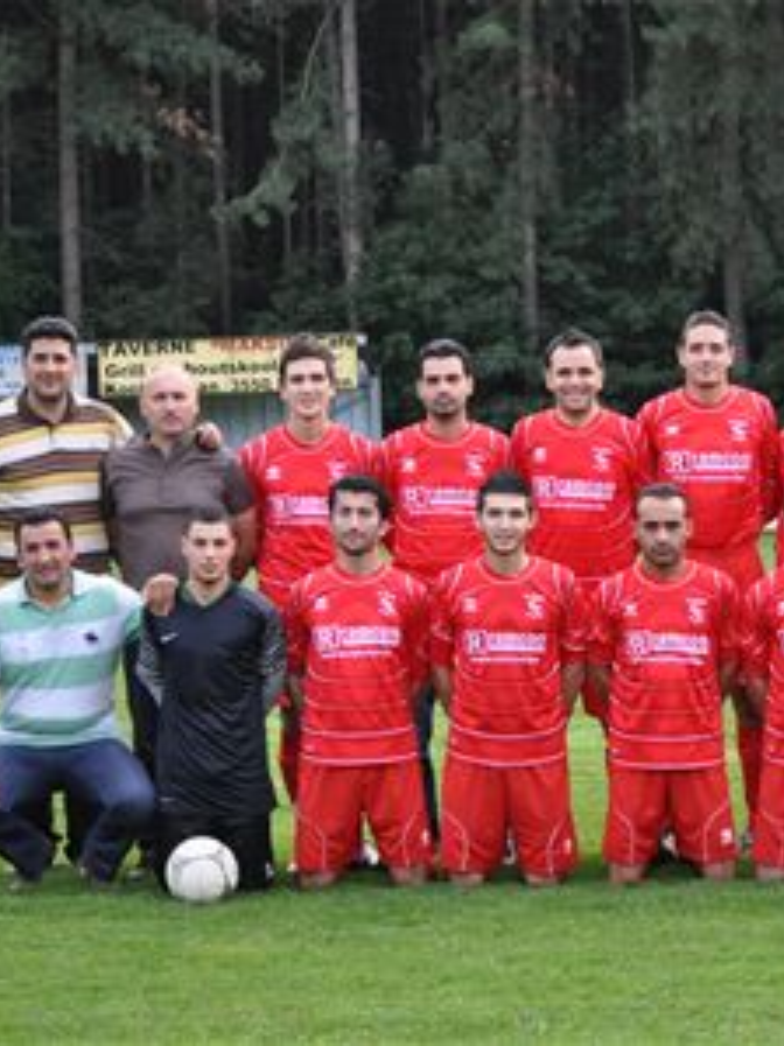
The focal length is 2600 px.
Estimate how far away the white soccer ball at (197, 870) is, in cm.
932.0
